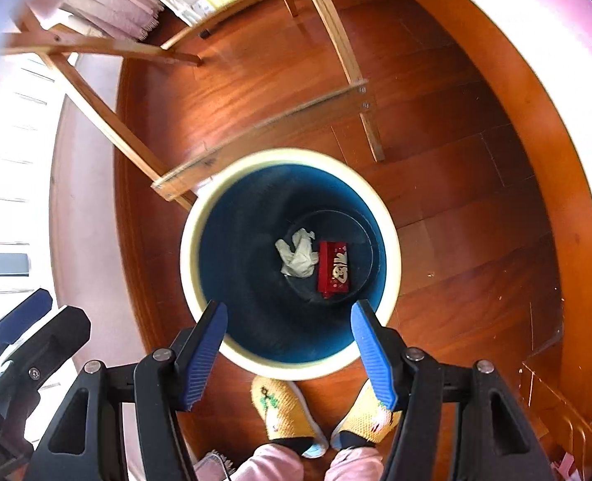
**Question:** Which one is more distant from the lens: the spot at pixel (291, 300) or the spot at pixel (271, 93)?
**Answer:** The spot at pixel (271, 93) is further away.

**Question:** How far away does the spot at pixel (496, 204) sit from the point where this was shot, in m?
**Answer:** Around 0.385 meters.

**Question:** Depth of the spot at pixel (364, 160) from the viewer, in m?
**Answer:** I'd say 0.475 meters.

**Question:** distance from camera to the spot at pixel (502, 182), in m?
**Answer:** Around 0.378 meters.

